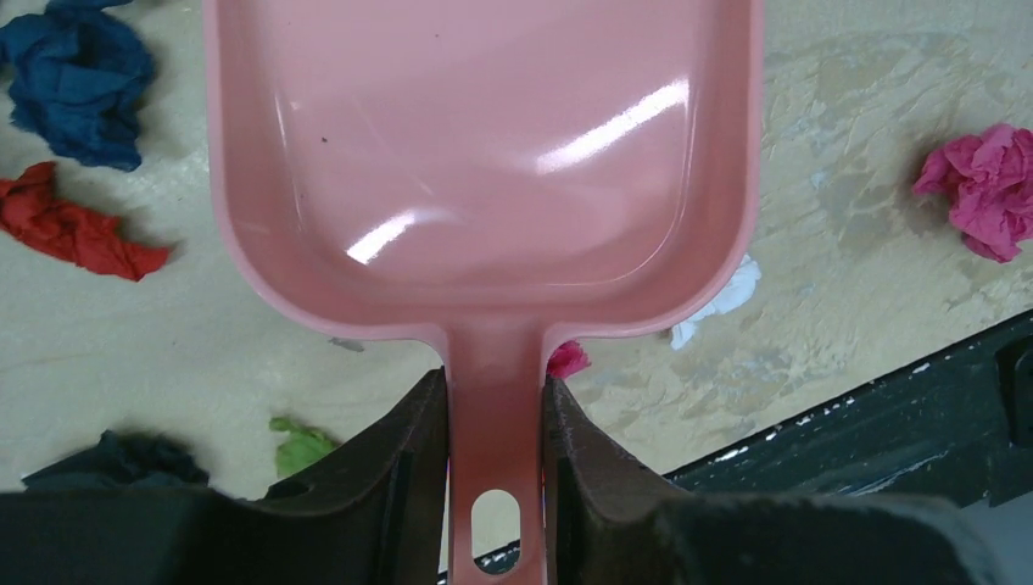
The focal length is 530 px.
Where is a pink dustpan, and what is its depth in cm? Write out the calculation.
Pixel: (487, 146)
Endpoints: (258, 292), (716, 292)
Apparent size = 716 - 258 = 458 px
Actual size: about 12.2 cm
Depth = focal length * actual size / apparent size = 530 * 12.2 / 458 = 14.1 cm
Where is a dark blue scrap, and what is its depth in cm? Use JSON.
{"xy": [76, 76], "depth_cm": 15.9}
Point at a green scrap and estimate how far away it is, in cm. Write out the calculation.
Pixel: (299, 443)
Endpoints: (277, 448), (334, 439)
Apparent size = sqrt((334 - 277)^2 + (448 - 439)^2) = 58 px
Actual size: about 2.5 cm
Depth = focal length * actual size / apparent size = 530 * 2.5 / 58 = 22.8 cm
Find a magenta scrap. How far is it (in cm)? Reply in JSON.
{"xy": [983, 189], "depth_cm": 21.8}
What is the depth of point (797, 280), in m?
0.252
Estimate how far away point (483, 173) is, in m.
0.157
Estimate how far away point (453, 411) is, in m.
0.134
